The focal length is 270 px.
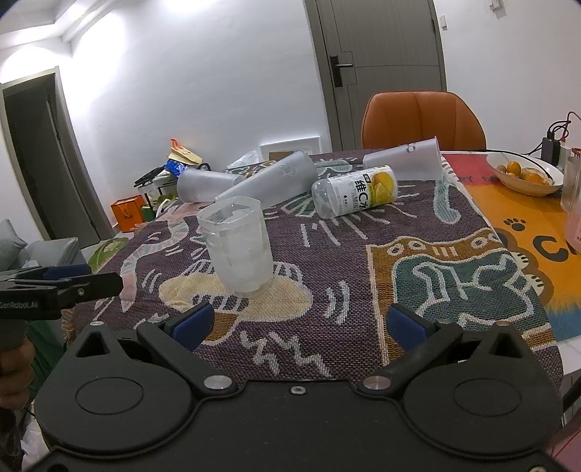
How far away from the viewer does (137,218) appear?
229.8 centimetres

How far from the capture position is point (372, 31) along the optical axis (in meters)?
1.347

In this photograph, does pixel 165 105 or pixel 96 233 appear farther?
pixel 96 233

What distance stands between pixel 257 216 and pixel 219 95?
1.887 meters

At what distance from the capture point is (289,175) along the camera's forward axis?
1.554ft

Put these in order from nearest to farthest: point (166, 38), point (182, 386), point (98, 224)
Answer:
point (182, 386) → point (166, 38) → point (98, 224)

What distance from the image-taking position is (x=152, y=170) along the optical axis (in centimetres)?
211.1

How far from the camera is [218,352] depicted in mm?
247

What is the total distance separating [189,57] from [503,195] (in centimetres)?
212.4

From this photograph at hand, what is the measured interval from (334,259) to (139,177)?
2.511 meters

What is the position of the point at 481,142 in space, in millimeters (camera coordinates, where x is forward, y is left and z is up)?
(744, -643, 341)

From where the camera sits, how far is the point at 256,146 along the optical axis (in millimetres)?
1942

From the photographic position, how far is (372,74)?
4.991 ft

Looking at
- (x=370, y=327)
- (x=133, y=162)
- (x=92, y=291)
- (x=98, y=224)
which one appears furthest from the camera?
(x=98, y=224)

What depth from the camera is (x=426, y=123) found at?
2.773 feet

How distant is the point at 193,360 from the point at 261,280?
22.9 cm

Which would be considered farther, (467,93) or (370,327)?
(467,93)

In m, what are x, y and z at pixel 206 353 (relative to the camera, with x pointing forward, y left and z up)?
(0.248, 0.093, -0.115)

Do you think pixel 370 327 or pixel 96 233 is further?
pixel 96 233

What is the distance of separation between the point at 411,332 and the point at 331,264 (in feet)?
0.750

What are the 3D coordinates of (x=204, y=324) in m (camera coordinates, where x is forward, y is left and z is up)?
(0.119, 0.045, -0.040)

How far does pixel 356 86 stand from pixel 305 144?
55.6 cm

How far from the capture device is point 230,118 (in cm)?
184.4
